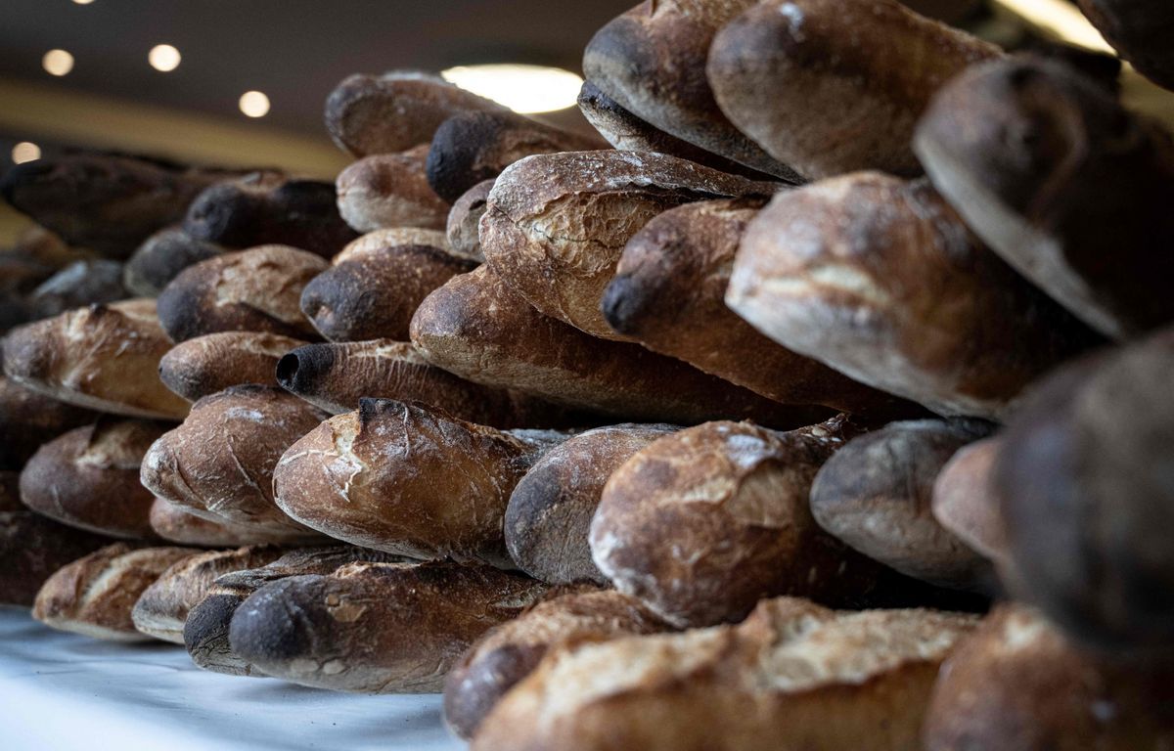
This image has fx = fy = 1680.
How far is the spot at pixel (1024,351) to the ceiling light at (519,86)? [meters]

About 2.53 metres.

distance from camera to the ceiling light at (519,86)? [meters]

About 4.25 metres.

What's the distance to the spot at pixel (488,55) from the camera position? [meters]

About 4.12 metres.

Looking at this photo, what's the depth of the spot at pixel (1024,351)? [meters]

About 1.91 metres.

